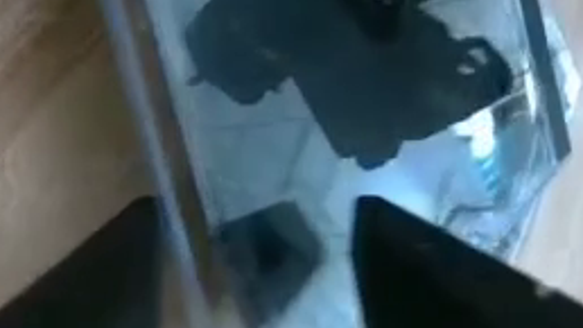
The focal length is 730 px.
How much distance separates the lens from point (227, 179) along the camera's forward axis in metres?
0.11

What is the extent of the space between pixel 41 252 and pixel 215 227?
2.4cm

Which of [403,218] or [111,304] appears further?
[403,218]

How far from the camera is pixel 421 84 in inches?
5.74

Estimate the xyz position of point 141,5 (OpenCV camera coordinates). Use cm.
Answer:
(-2.0, -2.1, 9.5)

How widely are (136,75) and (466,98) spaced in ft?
0.28

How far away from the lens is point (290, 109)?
4.59 inches

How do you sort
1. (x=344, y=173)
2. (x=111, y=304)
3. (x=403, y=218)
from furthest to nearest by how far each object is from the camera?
1. (x=344, y=173)
2. (x=403, y=218)
3. (x=111, y=304)

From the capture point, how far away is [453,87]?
0.15 metres

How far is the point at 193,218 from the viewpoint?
103mm

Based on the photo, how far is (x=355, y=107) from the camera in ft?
0.42

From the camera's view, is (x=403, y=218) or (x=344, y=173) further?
(x=344, y=173)

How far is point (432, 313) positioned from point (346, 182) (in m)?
0.05

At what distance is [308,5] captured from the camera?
12.1cm

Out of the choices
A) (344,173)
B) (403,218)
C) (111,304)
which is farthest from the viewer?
(344,173)

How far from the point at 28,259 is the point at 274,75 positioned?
0.151 ft

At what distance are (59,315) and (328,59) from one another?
0.07 m

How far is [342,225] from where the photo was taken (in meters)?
0.13

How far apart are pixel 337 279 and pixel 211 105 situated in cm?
3.9

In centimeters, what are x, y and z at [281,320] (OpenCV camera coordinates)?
(-0.2, 2.3, 11.3)

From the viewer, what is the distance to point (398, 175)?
13.8 centimetres

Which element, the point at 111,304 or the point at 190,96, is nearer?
the point at 111,304

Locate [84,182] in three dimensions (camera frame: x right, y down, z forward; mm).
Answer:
(-30, 3, 102)
